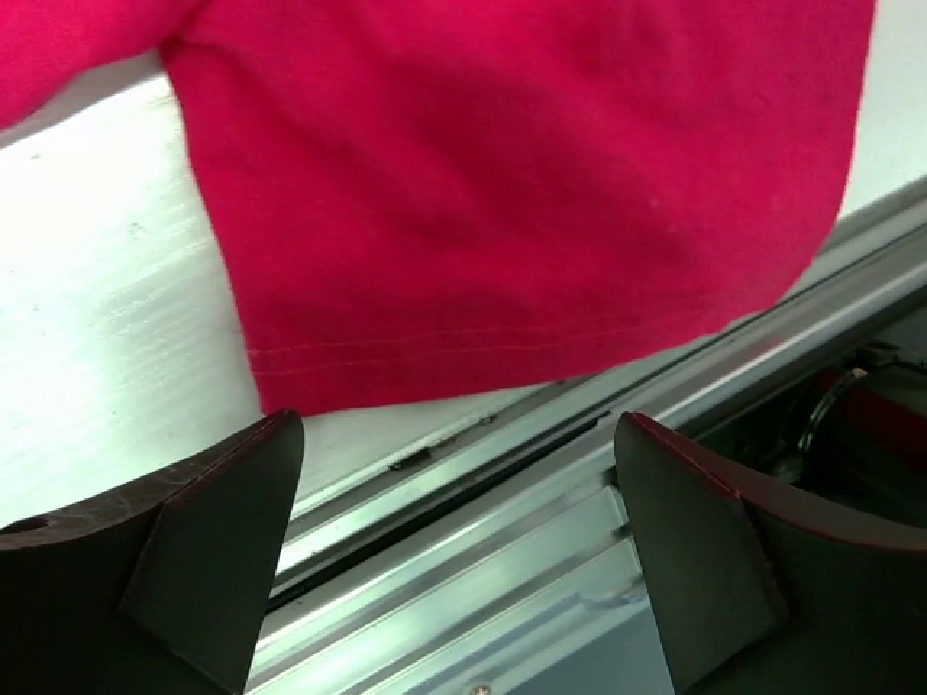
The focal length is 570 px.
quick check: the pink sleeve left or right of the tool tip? left
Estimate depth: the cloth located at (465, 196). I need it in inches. 6.0
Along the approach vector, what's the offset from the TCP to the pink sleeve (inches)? 1.4
